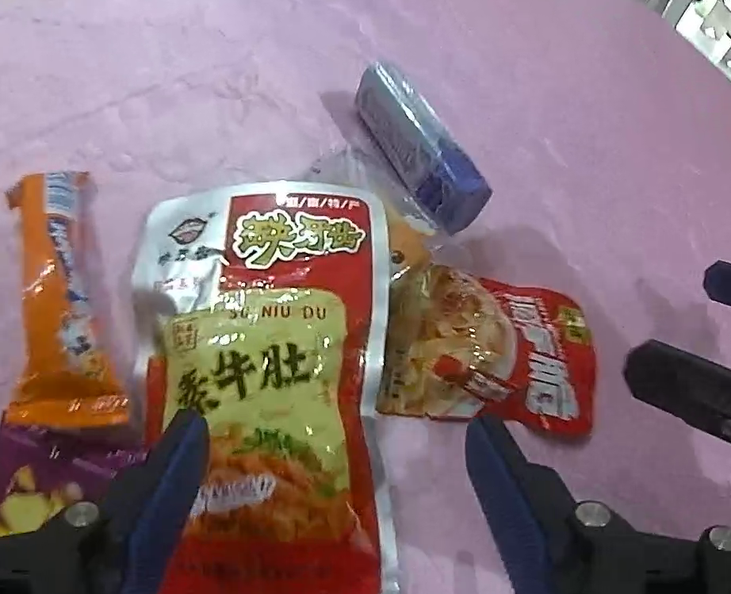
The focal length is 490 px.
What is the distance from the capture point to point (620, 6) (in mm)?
373

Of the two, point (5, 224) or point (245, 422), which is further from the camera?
point (5, 224)

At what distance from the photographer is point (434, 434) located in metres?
0.157

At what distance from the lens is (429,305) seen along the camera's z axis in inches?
6.82

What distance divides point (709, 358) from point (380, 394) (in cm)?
17.4

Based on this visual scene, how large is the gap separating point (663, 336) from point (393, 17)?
23.7 cm

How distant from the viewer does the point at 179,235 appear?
149 millimetres

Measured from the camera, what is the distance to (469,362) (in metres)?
0.163

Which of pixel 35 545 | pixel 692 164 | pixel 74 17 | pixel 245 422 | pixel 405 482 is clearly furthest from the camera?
pixel 692 164

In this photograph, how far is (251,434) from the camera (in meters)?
0.125

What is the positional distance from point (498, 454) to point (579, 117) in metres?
0.235

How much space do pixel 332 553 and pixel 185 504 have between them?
48 mm

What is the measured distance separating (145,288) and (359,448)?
8.5cm

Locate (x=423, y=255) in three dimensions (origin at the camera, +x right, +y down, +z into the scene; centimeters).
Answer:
(1.9, -1.4, 16.0)

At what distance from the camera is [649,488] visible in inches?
6.38

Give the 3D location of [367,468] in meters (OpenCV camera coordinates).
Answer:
(0.001, 0.049, 0.132)

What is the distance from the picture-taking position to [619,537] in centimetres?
6.7

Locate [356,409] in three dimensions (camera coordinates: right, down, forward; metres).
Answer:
(-0.002, 0.032, 0.137)

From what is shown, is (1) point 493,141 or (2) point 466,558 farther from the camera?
(1) point 493,141

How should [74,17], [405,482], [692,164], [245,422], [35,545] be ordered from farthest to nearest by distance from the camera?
[692,164] > [74,17] > [405,482] > [245,422] > [35,545]

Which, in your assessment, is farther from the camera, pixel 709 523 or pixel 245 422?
pixel 709 523

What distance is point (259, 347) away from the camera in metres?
0.132

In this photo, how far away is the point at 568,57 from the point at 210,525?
34.1cm
